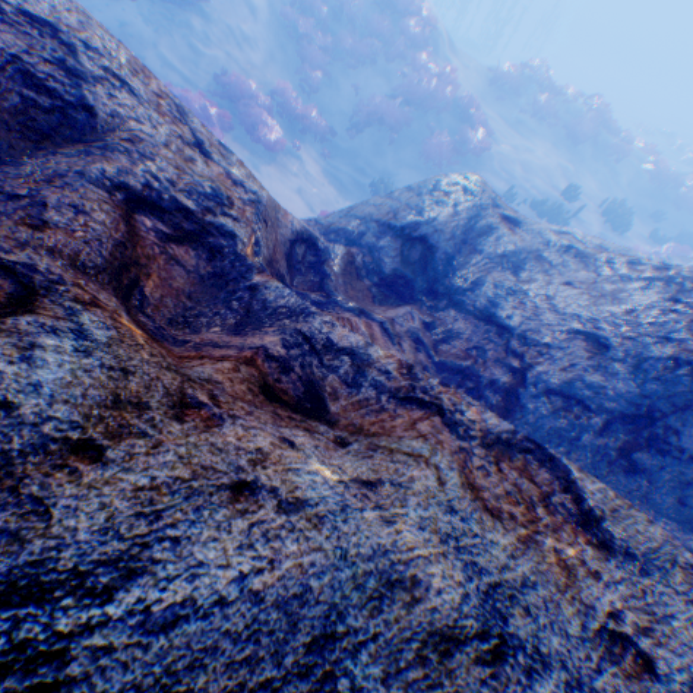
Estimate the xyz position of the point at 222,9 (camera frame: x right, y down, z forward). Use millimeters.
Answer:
(-4116, -11130, 14818)

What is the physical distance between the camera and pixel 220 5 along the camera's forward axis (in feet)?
48.5

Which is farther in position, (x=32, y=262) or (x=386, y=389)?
(x=386, y=389)

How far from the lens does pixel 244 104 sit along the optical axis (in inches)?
548

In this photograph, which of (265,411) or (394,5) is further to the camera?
(394,5)

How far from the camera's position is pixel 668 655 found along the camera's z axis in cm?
202

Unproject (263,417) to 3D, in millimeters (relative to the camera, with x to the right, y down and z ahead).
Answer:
(-379, 315, 2077)

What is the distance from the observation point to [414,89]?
17.4 meters

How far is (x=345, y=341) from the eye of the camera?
3.19 metres

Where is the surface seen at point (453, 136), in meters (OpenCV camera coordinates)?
(3.98, -8.00, 18.13)

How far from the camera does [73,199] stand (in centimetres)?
225

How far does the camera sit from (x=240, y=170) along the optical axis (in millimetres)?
3977

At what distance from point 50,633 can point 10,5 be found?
131 inches

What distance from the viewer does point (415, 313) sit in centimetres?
572

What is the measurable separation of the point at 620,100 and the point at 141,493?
2311 inches

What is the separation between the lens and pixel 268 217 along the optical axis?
381 centimetres

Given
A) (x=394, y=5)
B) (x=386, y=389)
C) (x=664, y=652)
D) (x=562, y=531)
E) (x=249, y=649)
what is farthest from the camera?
(x=394, y=5)

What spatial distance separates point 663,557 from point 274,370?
2158mm

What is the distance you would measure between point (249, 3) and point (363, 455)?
18.4 metres

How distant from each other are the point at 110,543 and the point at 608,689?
5.97 ft

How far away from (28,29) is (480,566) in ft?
12.1

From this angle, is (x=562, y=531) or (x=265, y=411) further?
(x=562, y=531)

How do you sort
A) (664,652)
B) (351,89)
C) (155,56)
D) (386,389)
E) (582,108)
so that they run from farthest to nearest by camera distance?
(582,108)
(351,89)
(155,56)
(386,389)
(664,652)
